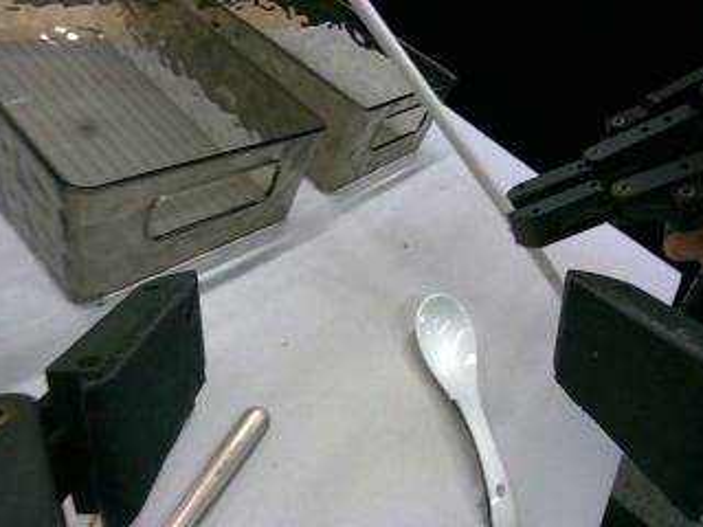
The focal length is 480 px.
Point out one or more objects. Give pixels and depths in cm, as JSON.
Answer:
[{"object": "spoon", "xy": [460, 372], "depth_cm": 28.3}]

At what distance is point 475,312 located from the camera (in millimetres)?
340

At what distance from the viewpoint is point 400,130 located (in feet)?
1.292

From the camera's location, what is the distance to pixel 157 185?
207 mm

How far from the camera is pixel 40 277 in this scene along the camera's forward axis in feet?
0.766

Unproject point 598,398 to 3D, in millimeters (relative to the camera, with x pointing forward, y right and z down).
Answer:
(86, 44, 24)

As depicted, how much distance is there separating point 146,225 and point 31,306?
0.221 ft

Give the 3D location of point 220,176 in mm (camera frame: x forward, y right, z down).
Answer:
(238, -66, -44)

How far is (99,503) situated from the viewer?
6.7cm

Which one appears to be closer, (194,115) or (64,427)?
(64,427)

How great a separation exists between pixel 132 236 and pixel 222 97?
0.494 ft

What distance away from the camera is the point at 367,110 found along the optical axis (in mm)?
321

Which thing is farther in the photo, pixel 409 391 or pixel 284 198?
pixel 284 198

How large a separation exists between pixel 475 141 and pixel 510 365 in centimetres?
29.3

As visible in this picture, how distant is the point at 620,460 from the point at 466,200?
23.8cm

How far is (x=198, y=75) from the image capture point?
33.8 cm

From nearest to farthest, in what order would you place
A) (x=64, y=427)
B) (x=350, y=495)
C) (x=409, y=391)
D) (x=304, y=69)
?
(x=64, y=427), (x=350, y=495), (x=409, y=391), (x=304, y=69)

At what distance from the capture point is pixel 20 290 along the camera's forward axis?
22.5 cm
